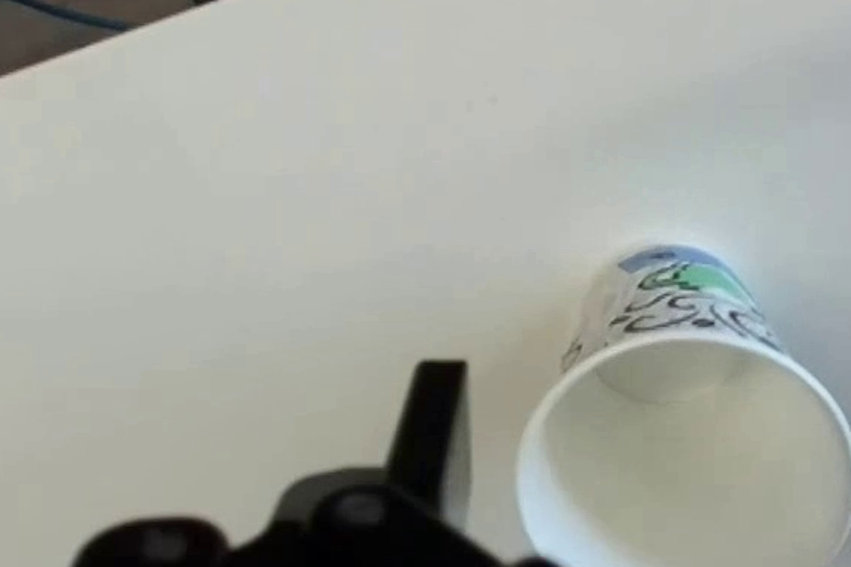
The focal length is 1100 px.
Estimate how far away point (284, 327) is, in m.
0.40
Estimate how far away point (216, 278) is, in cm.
39.6
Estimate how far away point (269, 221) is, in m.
0.39
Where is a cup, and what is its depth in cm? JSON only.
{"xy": [689, 458], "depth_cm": 35.9}
